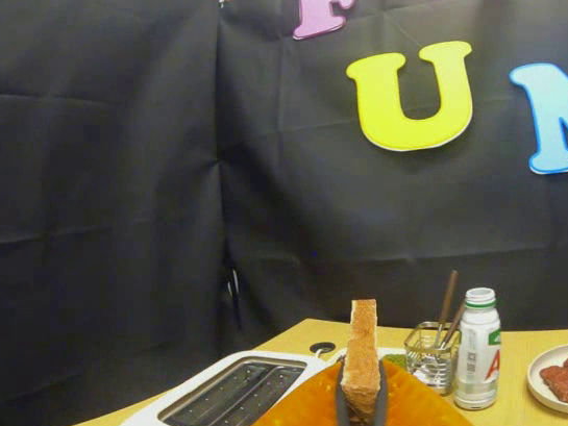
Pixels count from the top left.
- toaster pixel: x=225, y=404
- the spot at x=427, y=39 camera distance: 0.693 metres
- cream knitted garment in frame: no
